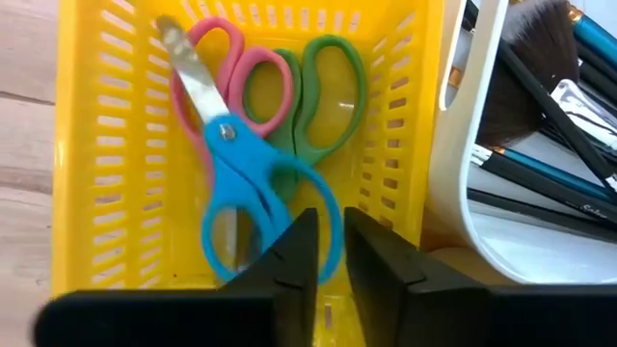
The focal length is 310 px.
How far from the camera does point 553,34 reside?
0.141 m

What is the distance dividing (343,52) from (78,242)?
0.130 metres

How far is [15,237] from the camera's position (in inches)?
6.61

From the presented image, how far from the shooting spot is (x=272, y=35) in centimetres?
15.0

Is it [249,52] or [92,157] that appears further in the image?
[249,52]

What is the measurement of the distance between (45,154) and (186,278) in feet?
0.325

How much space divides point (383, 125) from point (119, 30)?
107mm

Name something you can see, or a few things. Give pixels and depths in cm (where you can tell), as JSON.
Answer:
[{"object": "blue scissors", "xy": [253, 183]}, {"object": "white tray", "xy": [463, 145], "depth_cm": 8.2}, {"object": "fluffy black brush", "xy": [522, 66], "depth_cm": 13.6}, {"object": "brushes", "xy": [538, 122], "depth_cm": 14.6}, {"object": "yellow tray", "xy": [87, 173], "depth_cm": 10.4}]

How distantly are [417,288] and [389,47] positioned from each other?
4.08 inches

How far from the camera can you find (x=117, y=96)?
116mm

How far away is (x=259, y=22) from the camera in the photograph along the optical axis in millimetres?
144

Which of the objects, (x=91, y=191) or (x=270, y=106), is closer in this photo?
(x=91, y=191)

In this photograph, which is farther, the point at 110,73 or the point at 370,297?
the point at 110,73

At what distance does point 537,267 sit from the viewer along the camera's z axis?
0.494 ft

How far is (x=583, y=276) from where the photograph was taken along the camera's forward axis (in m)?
0.149

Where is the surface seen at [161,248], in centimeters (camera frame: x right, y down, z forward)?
(-7.0, 3.7, 15.0)

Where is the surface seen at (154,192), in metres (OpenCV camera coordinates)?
(-0.069, 0.009, 0.143)

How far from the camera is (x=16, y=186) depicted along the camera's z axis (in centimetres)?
16.6
